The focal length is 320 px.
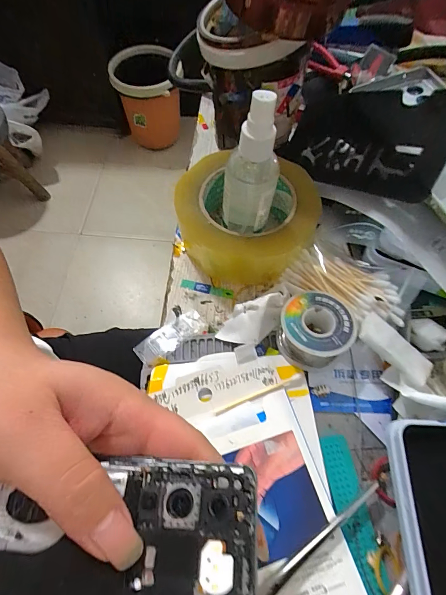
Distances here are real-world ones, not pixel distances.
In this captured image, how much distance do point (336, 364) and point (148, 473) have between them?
16.5cm

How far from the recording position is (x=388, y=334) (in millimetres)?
230

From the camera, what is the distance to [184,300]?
0.282 meters

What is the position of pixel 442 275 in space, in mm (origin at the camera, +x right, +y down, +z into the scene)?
(167, -17, 243)

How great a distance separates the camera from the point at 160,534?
0.417 ft

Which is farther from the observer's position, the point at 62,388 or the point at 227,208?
the point at 227,208

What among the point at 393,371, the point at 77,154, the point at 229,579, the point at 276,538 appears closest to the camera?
the point at 229,579

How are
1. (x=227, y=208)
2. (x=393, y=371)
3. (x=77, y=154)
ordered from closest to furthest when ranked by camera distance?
1. (x=393, y=371)
2. (x=227, y=208)
3. (x=77, y=154)

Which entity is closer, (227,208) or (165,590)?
(165,590)

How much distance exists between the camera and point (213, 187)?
0.979 feet

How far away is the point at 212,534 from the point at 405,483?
131 mm

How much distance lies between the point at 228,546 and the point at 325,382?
0.146 meters

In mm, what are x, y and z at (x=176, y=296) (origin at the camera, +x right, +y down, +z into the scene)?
(-41, -1, 283)

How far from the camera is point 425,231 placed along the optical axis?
0.833 ft

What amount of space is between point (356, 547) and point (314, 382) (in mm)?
102

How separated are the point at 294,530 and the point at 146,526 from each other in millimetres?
115

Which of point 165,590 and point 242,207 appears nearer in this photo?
point 165,590

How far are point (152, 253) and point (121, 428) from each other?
1099mm

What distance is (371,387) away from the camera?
9.57 inches

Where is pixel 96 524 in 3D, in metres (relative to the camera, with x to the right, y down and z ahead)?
(-0.046, 0.083, 0.117)

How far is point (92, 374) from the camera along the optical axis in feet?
0.484

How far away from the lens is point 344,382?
0.803ft

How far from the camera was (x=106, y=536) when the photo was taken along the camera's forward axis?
0.118 meters
